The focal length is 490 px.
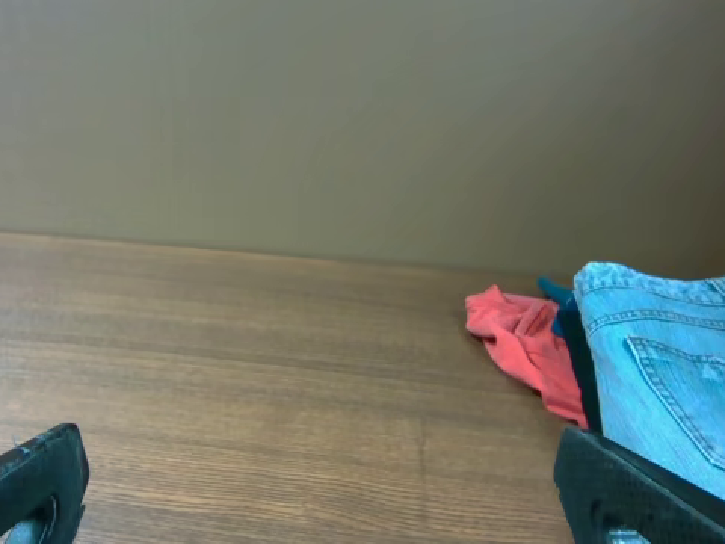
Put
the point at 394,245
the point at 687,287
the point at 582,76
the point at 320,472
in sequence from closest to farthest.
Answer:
the point at 320,472 < the point at 687,287 < the point at 582,76 < the point at 394,245

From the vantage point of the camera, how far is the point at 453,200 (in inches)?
23.41

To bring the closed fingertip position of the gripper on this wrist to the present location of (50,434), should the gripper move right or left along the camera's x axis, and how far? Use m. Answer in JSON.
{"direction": "left", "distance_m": 0.048}

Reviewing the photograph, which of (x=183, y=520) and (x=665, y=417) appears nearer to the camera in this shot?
(x=183, y=520)

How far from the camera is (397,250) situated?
62.6 cm

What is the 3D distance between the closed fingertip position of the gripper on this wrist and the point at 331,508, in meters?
0.233

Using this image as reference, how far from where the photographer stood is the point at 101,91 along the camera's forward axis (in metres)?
0.527

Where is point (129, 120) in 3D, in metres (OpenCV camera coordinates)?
(-0.267, -0.174, 0.542)

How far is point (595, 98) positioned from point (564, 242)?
17.2cm

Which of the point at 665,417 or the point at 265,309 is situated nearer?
the point at 665,417

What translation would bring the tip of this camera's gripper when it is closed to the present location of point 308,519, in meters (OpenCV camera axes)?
(-0.026, 0.113, 0.196)

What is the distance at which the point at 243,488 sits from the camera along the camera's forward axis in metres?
0.304

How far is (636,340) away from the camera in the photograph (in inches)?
15.13

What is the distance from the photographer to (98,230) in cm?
61.0

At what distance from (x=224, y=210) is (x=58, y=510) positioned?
543 mm

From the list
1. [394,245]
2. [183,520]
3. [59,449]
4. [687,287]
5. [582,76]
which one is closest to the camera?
[59,449]

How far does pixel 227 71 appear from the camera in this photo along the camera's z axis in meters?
0.519

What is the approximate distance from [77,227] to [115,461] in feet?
1.327

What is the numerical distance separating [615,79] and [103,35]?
1.781 ft

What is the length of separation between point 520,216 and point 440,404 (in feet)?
0.979

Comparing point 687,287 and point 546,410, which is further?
point 687,287

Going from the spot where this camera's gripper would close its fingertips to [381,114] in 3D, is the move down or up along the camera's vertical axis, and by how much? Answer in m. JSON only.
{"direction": "up", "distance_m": 0.209}

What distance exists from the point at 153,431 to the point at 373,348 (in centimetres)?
20.4

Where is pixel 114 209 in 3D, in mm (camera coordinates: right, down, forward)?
(-313, -79, 596)

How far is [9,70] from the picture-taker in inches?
20.22

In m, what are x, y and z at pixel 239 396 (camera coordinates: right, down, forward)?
(-0.097, 0.098, 0.380)

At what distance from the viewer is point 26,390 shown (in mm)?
357
